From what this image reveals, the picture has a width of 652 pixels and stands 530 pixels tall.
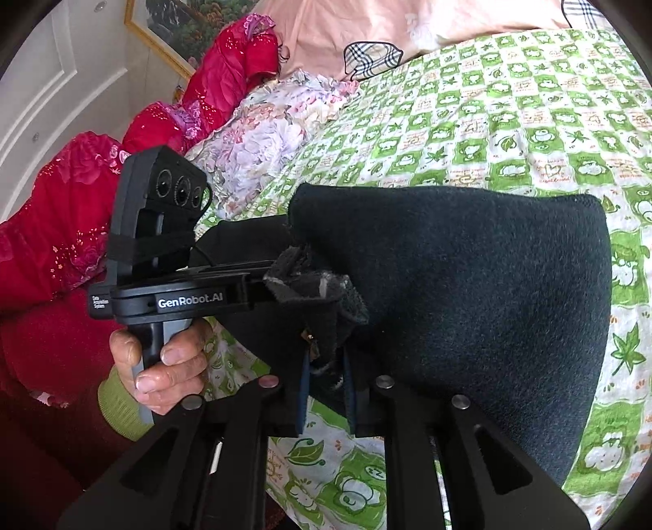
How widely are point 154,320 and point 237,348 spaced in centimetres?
14.3

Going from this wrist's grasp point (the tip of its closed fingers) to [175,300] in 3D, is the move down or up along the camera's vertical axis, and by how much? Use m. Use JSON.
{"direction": "up", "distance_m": 0.022}

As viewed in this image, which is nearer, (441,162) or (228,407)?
(228,407)

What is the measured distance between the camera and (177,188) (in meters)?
0.14

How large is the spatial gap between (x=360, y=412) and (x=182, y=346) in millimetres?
118

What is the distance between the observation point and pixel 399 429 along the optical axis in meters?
0.05

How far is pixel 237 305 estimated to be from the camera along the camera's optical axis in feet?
0.37

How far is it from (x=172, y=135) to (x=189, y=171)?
42.3cm

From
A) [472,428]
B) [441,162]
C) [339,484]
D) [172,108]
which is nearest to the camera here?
[472,428]

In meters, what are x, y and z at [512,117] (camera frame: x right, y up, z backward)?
(0.208, 0.167, -0.177)

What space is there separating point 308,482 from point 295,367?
0.10 meters

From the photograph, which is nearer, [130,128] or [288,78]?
[130,128]

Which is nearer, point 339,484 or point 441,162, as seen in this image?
point 339,484

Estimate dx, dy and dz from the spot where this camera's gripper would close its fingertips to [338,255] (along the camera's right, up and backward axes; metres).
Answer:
(0.007, 0.044, -0.004)

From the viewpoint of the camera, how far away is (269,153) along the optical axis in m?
0.52

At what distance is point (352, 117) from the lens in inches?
17.13

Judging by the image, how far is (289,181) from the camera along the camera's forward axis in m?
0.45

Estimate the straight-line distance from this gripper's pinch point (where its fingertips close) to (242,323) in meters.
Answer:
0.13

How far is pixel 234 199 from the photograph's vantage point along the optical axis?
55.0 centimetres

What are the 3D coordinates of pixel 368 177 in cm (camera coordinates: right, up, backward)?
(5.6, 11.4, -29.1)

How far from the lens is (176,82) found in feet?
3.73

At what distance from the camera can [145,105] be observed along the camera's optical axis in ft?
5.04

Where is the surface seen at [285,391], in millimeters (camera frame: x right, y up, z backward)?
(-13, -40, -76)

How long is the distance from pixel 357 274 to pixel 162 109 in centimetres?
66.3

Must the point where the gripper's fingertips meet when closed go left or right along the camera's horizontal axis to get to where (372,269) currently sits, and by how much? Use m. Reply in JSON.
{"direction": "right", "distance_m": 0.023}

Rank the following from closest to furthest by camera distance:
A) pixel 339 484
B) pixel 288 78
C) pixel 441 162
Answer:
pixel 339 484
pixel 441 162
pixel 288 78

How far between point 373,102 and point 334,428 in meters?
0.53
